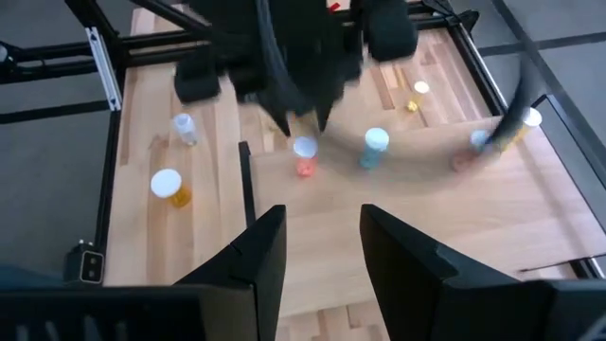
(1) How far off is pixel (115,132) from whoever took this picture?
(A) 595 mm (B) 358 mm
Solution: A
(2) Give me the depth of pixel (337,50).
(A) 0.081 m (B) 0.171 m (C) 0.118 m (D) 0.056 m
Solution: B
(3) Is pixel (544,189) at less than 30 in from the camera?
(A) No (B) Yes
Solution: B
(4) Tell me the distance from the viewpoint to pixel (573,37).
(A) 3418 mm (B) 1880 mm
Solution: B
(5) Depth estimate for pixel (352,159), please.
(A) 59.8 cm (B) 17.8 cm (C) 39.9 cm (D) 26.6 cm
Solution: C
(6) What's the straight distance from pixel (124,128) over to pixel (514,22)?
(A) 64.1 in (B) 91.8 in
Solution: B
